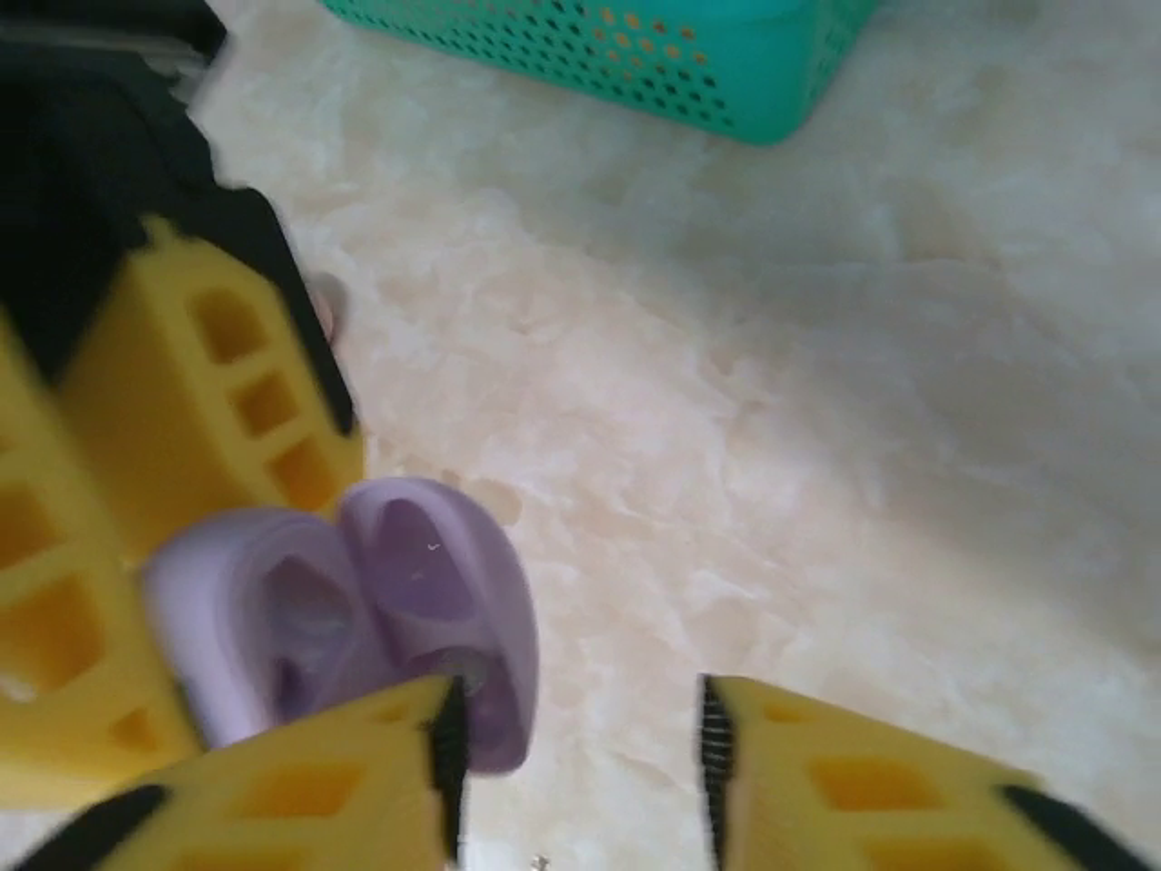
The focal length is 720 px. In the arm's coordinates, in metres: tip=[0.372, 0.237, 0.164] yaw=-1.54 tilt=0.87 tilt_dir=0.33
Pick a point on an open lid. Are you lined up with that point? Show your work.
Open lid: at (445, 610)
Going straight down, the gripper lands at: (737, 717)
Error right in the picture ≈ -0.017 m
Error up in the picture ≈ 0.013 m
Picture right, in the arm's axes = (cos(yaw), sin(yaw)) = (cos(-1.54), sin(-1.54)) = (0.031, -1.000)
Picture up, in the arm's axes = (-sin(yaw), cos(yaw)) = (1.000, 0.031)
Move = error right · picture right + error up · picture up = -0.017 · (0.031, -1.000) + 0.013 · (1.000, 0.031) = (0.012, 0.017) m
New position = tip + move = (0.372, 0.237) + (0.012, 0.017) = (0.384, 0.254) m
Distance to move = √(0.012² + 0.017²) = 0.021 m
Lined up (within 0.02 m)? 0.021 ≥ 0.02, so no
